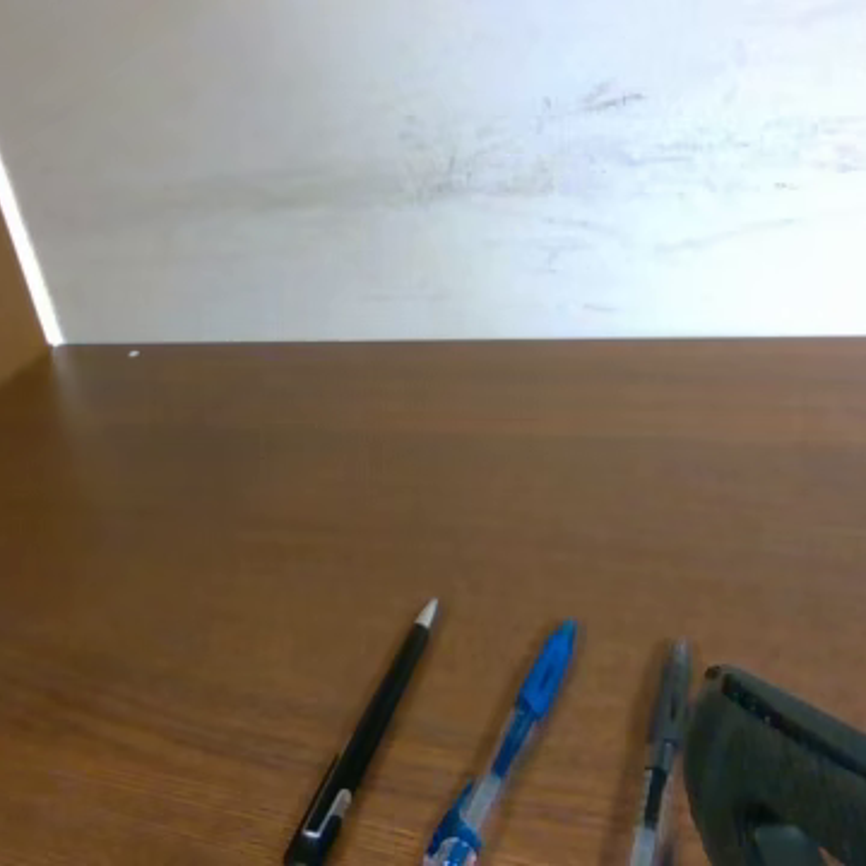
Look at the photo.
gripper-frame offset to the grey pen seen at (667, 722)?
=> right 126 mm, then down 145 mm, then forward 136 mm
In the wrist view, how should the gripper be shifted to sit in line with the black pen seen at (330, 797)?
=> right 4 mm, then down 166 mm
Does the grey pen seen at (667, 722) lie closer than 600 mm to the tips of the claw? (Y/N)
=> Y
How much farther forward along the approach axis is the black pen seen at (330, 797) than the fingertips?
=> 122 mm
